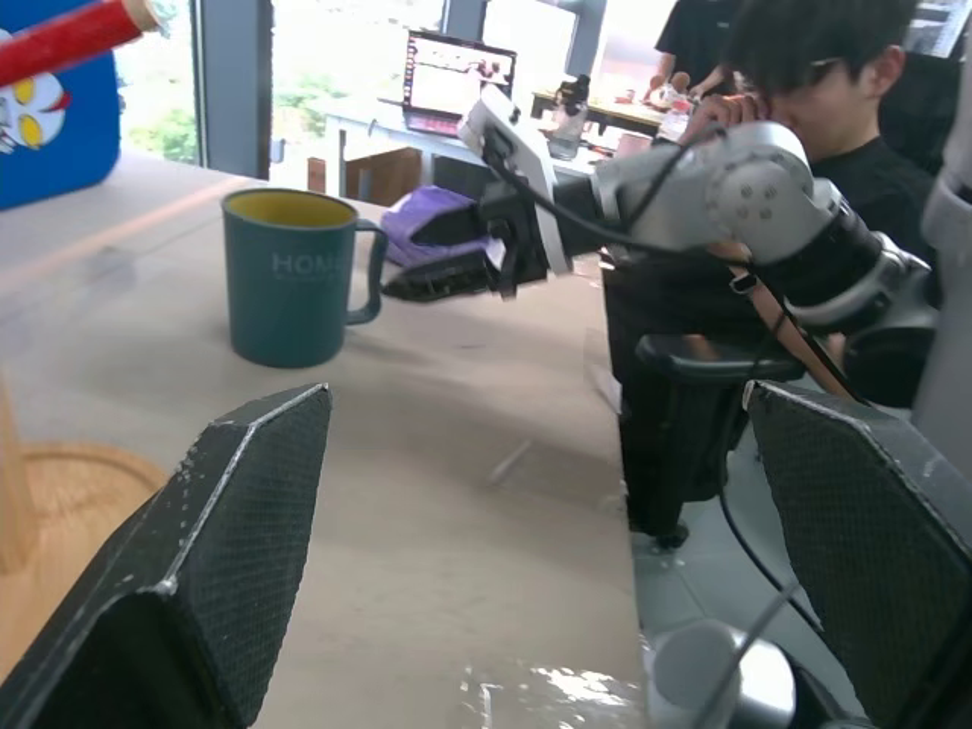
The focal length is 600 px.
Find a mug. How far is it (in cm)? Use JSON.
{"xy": [289, 236], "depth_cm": 31.1}
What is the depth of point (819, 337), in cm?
36.4
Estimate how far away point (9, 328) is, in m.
0.336
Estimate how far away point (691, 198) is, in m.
0.325
